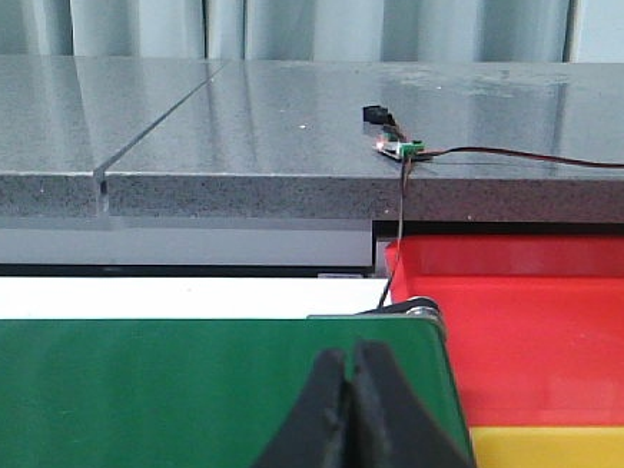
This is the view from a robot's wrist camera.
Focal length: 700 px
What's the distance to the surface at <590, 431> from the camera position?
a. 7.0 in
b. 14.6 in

b. 14.6 in

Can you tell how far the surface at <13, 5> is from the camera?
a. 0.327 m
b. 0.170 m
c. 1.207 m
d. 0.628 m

c. 1.207 m

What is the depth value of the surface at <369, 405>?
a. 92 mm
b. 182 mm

a. 92 mm

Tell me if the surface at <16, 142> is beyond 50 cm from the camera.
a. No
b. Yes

b. Yes

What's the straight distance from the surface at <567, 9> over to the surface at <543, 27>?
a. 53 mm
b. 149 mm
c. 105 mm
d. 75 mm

a. 53 mm

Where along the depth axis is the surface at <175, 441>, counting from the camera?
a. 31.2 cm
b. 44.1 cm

a. 31.2 cm

